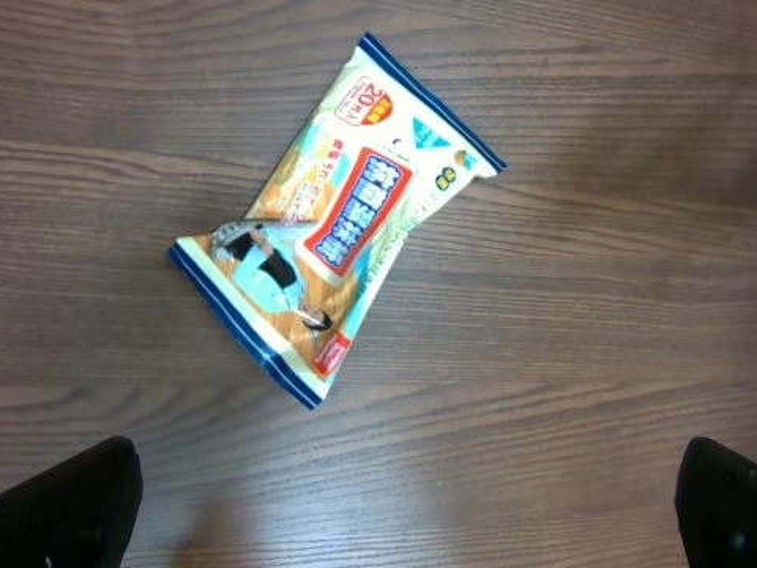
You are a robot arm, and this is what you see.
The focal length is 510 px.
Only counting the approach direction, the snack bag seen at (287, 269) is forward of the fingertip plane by 23 cm.
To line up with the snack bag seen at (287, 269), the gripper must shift left.
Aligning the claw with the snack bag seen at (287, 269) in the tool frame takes 7 cm left and 6 cm down.
